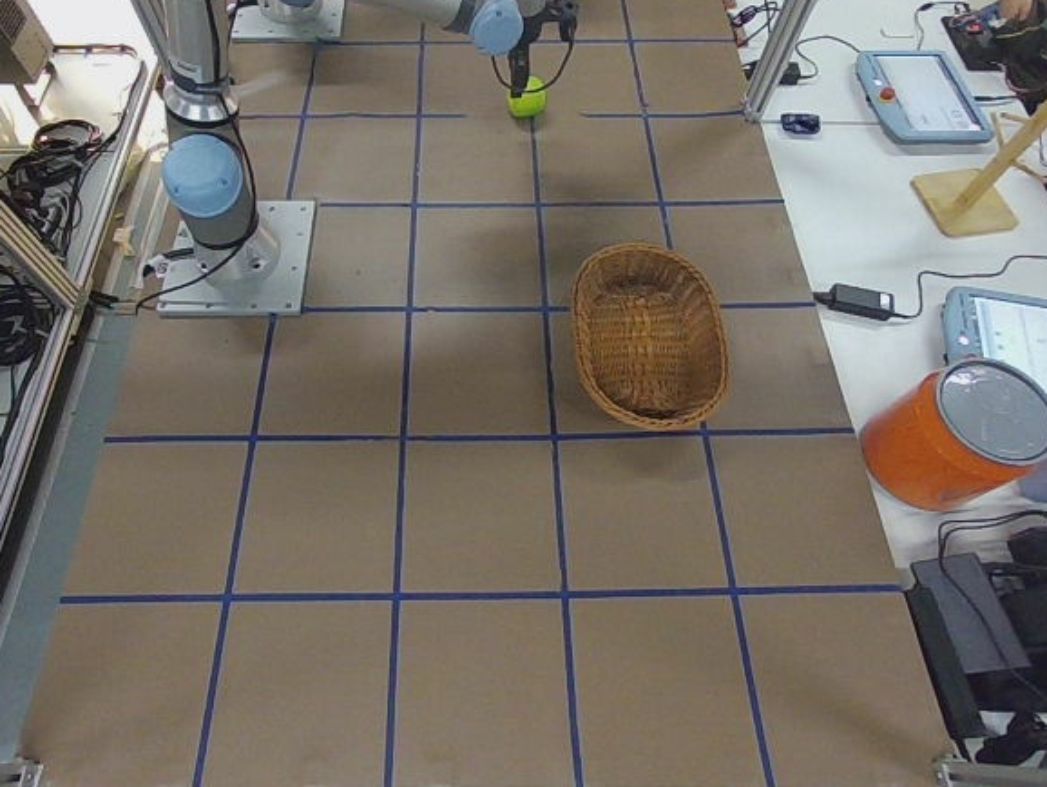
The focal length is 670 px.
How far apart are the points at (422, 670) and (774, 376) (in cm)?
71.8
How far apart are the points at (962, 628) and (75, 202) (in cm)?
246.2
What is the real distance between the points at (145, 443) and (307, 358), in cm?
28.1
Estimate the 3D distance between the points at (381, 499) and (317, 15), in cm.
116.7
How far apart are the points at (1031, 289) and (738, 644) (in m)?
0.953
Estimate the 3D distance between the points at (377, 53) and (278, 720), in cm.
131.9
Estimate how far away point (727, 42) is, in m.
1.536
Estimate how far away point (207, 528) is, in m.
0.995
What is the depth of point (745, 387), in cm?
110.1
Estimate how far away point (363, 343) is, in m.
1.151
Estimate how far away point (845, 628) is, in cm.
92.0
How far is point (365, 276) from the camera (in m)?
1.220
